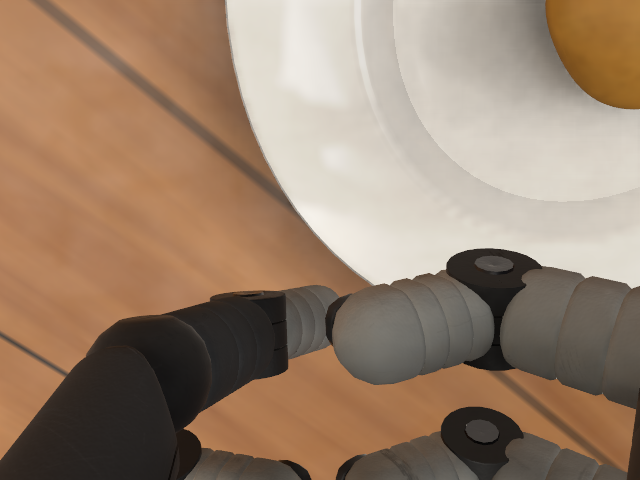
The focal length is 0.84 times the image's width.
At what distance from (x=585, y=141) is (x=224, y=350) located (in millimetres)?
177

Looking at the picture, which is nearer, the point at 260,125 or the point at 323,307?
the point at 323,307

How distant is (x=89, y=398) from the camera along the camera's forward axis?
0.064 meters

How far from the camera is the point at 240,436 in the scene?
0.264 meters

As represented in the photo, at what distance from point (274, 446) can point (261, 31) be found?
19.3cm

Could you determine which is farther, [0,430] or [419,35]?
[0,430]

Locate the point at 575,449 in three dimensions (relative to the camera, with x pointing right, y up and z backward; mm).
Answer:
(130, -107, -274)

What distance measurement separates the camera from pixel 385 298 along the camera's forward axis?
0.282ft

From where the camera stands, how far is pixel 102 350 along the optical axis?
0.242 feet

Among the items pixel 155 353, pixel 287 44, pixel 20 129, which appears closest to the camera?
pixel 155 353

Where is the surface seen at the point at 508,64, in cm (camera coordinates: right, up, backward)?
(6.9, 6.4, -19.6)

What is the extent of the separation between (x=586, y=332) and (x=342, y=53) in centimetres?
13.3

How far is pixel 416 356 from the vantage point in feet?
0.275

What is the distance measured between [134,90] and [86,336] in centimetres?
11.2

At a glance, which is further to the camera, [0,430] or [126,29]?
[0,430]

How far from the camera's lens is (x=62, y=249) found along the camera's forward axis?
0.224m

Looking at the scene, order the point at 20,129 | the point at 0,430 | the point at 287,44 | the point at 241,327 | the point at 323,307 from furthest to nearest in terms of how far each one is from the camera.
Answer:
the point at 0,430 → the point at 20,129 → the point at 287,44 → the point at 323,307 → the point at 241,327

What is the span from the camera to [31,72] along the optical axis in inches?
7.74

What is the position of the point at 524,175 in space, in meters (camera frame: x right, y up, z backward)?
(0.081, 0.025, -0.212)

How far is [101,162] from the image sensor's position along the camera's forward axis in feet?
0.689

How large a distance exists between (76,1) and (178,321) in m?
0.155

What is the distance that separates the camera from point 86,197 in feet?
0.706

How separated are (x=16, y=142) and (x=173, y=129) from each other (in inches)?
2.37
